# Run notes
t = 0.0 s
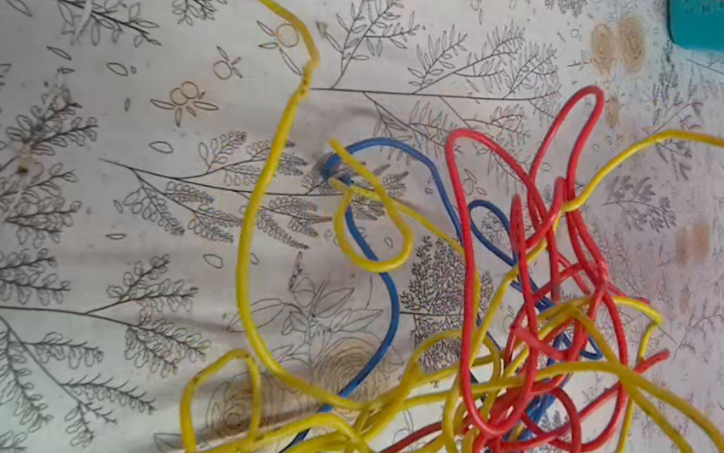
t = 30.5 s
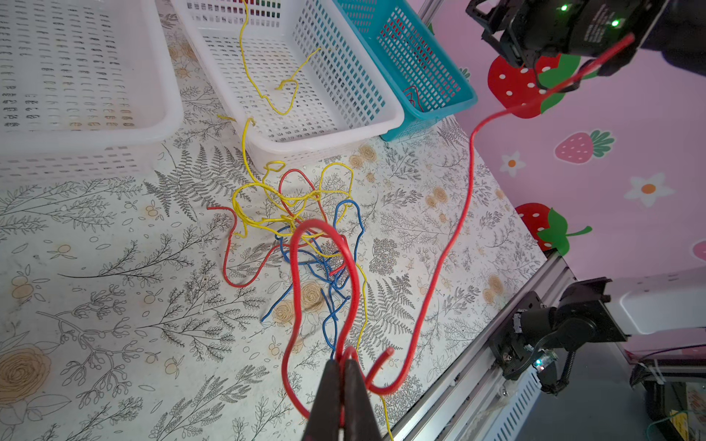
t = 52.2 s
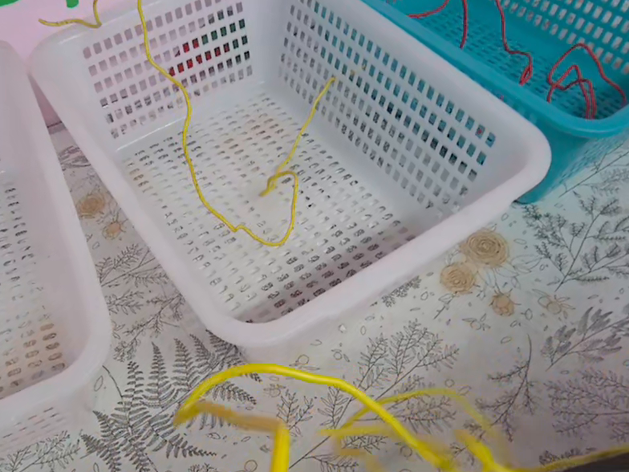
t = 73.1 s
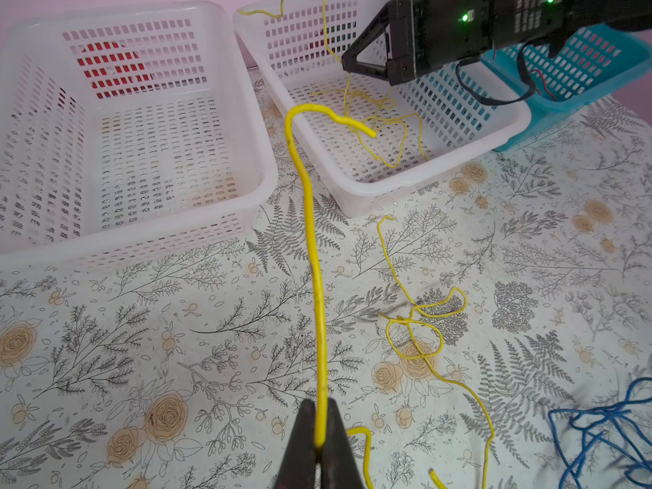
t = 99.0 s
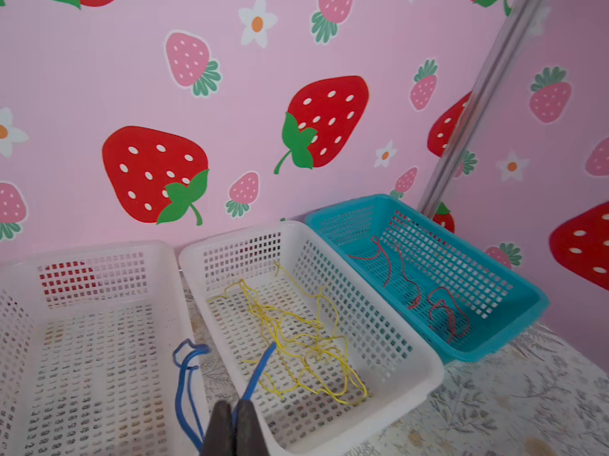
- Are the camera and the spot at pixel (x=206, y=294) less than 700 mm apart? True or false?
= true
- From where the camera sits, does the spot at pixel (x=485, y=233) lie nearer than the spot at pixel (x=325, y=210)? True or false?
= false
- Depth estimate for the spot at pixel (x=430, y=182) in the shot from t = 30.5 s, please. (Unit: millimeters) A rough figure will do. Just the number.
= 533
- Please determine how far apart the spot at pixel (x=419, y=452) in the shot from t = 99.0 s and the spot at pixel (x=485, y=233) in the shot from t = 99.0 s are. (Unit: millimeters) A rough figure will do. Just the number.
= 550
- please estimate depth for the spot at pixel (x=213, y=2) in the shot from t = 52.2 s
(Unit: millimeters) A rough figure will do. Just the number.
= 548
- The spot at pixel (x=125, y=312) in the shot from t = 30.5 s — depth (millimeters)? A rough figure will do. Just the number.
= 244
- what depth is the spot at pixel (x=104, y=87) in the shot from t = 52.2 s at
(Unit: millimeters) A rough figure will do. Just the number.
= 507
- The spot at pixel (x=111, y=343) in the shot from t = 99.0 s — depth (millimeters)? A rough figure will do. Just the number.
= 439
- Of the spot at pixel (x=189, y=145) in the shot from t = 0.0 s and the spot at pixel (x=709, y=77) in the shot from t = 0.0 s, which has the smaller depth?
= spot at pixel (x=189, y=145) in the shot from t = 0.0 s
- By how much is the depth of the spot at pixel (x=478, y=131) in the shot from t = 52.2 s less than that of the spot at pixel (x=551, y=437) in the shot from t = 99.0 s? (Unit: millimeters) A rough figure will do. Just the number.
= 98
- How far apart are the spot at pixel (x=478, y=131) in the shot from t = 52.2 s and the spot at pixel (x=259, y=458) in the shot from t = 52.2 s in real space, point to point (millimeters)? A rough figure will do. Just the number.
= 273
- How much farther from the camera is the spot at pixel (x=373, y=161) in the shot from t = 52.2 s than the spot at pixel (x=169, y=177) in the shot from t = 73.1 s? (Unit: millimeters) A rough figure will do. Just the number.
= 143
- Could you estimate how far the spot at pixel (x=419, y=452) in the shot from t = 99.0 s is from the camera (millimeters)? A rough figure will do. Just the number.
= 457
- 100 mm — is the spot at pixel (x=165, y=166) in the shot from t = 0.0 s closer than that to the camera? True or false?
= false
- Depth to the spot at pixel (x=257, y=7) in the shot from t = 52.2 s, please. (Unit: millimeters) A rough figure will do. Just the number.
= 572
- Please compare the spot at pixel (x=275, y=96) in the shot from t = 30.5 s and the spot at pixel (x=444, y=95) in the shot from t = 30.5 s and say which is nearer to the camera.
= spot at pixel (x=275, y=96) in the shot from t = 30.5 s
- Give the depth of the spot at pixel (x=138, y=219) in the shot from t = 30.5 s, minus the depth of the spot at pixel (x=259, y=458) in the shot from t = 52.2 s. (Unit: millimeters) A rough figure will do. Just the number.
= -71
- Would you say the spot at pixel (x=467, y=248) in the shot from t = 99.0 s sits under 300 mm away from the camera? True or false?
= false
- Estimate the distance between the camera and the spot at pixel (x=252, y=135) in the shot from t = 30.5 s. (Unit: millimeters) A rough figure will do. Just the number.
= 258
